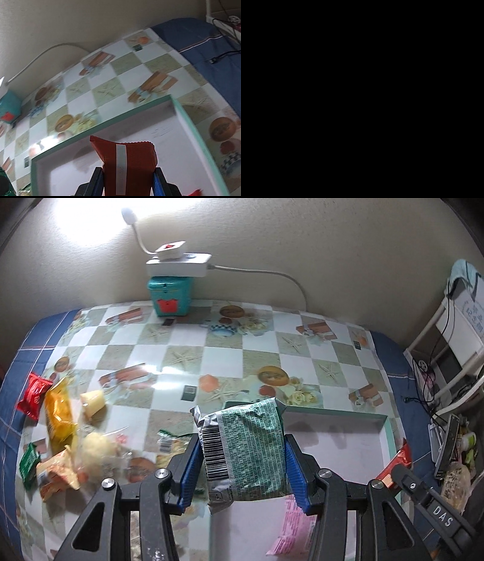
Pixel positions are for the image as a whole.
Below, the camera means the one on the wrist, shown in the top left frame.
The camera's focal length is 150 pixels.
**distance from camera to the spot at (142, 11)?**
0.407 m

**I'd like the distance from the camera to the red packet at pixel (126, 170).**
0.100 m

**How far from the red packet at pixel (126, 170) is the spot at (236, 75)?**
0.299 m

